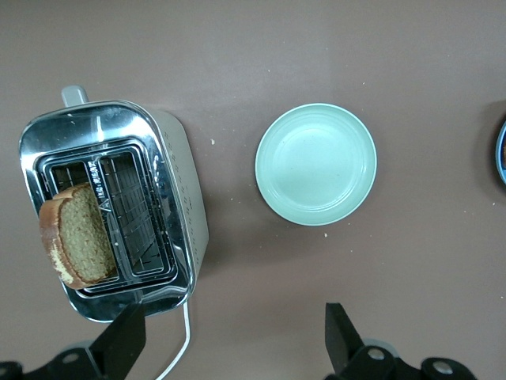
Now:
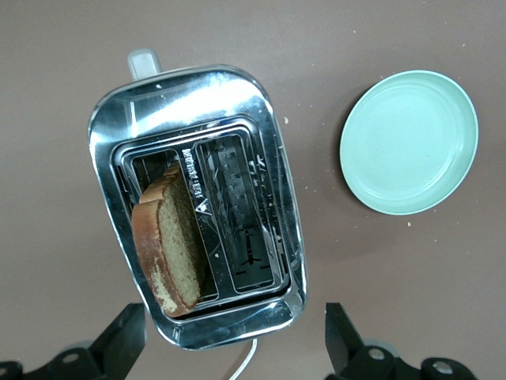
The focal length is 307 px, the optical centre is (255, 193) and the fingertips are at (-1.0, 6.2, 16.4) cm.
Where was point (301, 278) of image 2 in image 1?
[186, 266]
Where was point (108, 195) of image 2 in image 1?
[33, 194]
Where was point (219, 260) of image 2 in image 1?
[118, 248]
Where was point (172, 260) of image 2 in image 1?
[72, 243]
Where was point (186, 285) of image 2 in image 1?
[87, 265]
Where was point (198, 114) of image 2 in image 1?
[99, 135]
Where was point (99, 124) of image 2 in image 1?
[26, 141]
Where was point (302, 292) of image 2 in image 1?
[187, 278]
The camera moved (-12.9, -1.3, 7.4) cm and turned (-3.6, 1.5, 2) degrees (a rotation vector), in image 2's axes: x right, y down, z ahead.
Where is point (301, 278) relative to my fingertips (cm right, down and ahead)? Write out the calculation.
Same point in image 1: (186, 266)
Lens distortion: small
With the camera's turn undone = (186, 266) rotated by (3.6, -1.5, -2) degrees = (181, 249)
Disparity in x = 181 - 301 = -120 px
Pixels from centre = 181 - 255 = -74 px
Depth = (focal length · move right - pixels from centre · move ahead) / disparity = (307 · (-12.9) - (-74) · 7.4) / (-120) = (-3960.3 - (-547.6)) / (-120) = -3412.7 / (-120) = 28.4 cm
Right of the camera = (x - centre x) · depth / focal length = (301 - 255) · 28.4 / 307 = 4.3 cm
Down from the camera = (y - centre y) · depth / focal length = (278 - 193) · 28.4 / 307 = 7.9 cm
Offset = (right, down, depth) - fingertips = (4.3, 7.9, 28.4) - (-1.0, 6.2, 16.4) = (5.3, 1.7, 12.0) cm
Between the fingers? no
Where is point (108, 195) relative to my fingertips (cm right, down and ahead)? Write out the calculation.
Same point in image 1: (33, 194)
Lens distortion: small
With the camera's turn undone = (33, 194) rotated by (3.6, -1.5, -2) degrees = (20, 183)
Disparity in x = 20 - 108 = -88 px
Pixels from centre = 20 - 255 = -235 px
Depth = (focal length · move right - pixels from centre · move ahead) / disparity = (307 · (-12.9) - (-235) · 7.4) / (-88) = (-3960.3 - (-1739)) / (-88) = -2221.3 / (-88) = 25.2 cm
Right of the camera = (x - centre x) · depth / focal length = (108 - 255) · 25.2 / 307 = -12.1 cm
Down from the camera = (y - centre y) · depth / focal length = (195 - 193) · 25.2 / 307 = 0.2 cm
Offset = (right, down, depth) - fingertips = (-12.1, 0.2, 25.2) - (-1.0, 6.2, 16.4) = (-11.1, -6.0, 8.8) cm
Between the fingers? no
